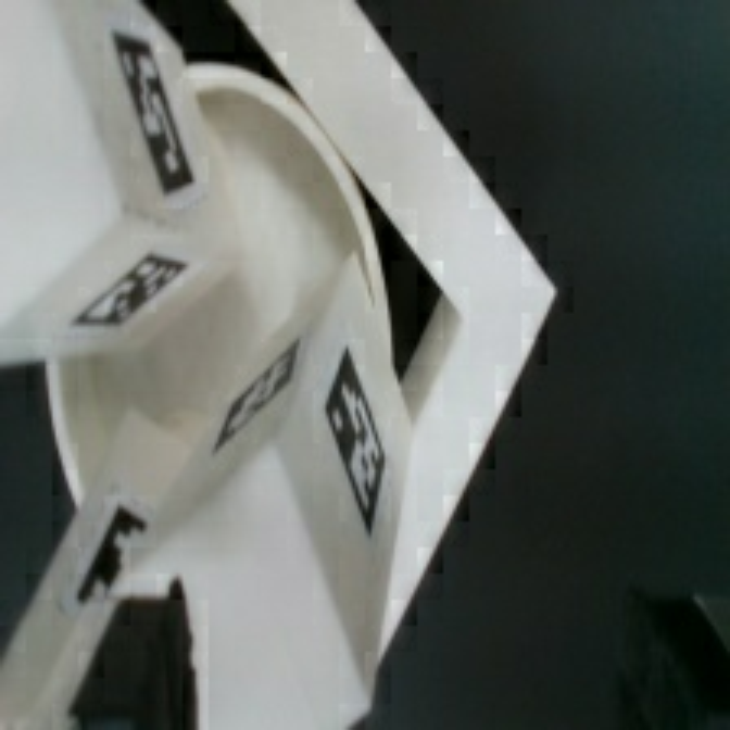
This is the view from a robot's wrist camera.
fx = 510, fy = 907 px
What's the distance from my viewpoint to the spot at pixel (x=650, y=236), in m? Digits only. 0.182
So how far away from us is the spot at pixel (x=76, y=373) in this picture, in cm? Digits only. 16.4
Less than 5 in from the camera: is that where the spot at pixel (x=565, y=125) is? no
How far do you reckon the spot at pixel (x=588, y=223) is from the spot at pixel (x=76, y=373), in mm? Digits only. 172
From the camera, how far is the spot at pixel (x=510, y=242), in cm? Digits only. 15.0
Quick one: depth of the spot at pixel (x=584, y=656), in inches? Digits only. 8.2
